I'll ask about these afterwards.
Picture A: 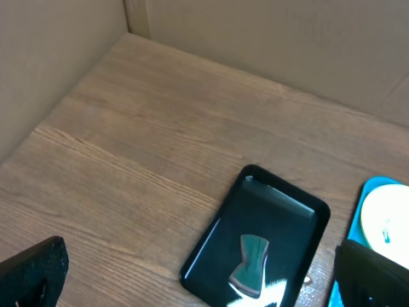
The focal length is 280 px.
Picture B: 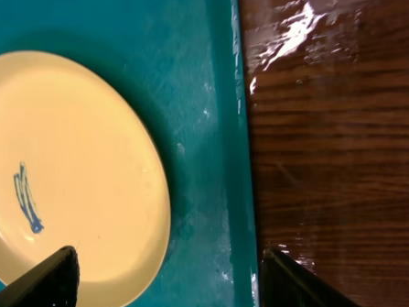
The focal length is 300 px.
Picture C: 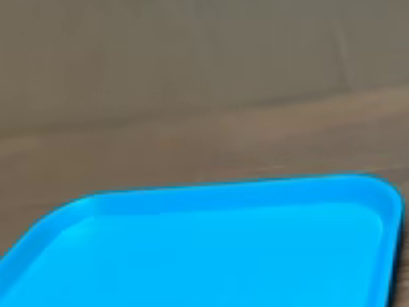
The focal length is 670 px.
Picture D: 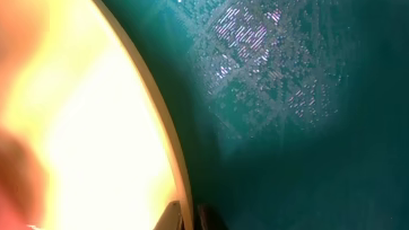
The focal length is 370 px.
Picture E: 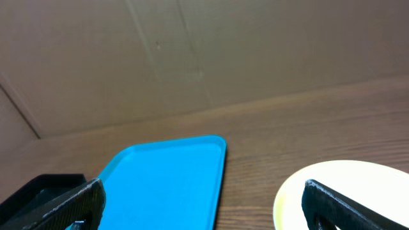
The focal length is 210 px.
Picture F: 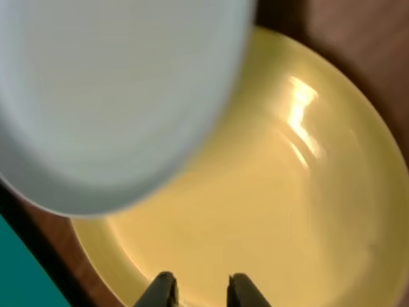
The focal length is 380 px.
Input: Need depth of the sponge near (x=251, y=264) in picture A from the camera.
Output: 49.9 cm
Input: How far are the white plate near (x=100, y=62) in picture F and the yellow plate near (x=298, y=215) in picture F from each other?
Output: 13.0 cm
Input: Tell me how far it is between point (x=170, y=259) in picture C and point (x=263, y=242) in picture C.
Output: 6.7 cm
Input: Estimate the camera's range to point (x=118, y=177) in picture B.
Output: 19.3 cm
